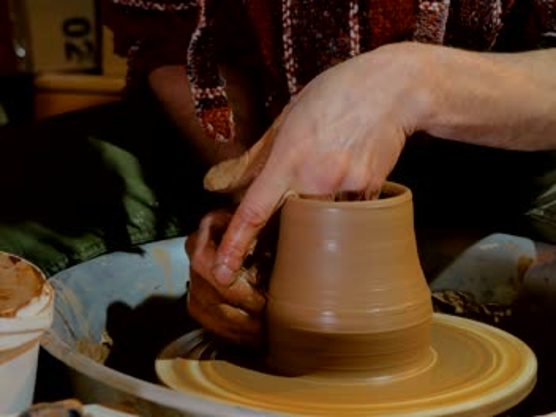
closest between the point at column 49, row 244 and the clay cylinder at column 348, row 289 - The clay cylinder at column 348, row 289.
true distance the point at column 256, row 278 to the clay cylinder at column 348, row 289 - 9 cm.
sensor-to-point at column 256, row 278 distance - 117 cm.
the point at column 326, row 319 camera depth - 111 cm.
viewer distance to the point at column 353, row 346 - 112 cm.
